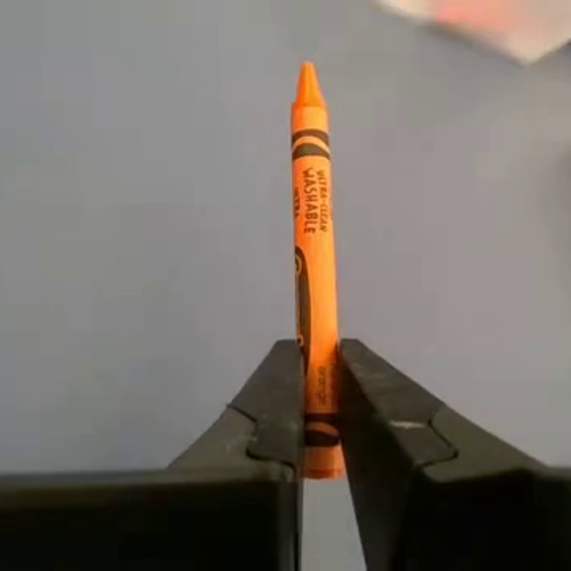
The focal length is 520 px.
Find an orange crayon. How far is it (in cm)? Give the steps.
Location: (310, 121)
Endpoints: (308, 62), (323, 477)
Span in the image = √((323 − 308)² + (477 − 62)²) = 415 px
True span ≈ 8.8 cm
Depth = focal length × true span ÷ span in the image = 520 × 8.8 ÷ 415 = 11.0 cm
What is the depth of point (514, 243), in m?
0.263
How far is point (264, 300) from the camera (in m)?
0.166
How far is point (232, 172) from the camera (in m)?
0.180
